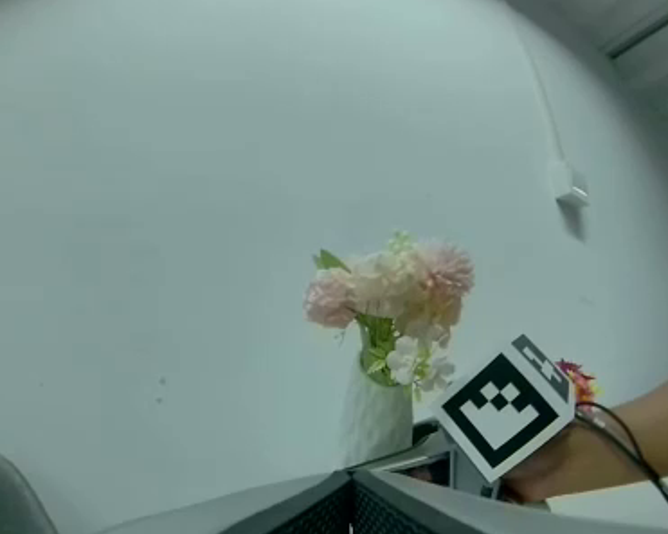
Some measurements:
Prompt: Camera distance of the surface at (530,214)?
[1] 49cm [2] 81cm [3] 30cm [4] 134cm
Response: [1] 49cm

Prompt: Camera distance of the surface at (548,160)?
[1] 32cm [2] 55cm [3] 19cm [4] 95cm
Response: [2] 55cm

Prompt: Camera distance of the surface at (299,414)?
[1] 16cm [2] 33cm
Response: [2] 33cm

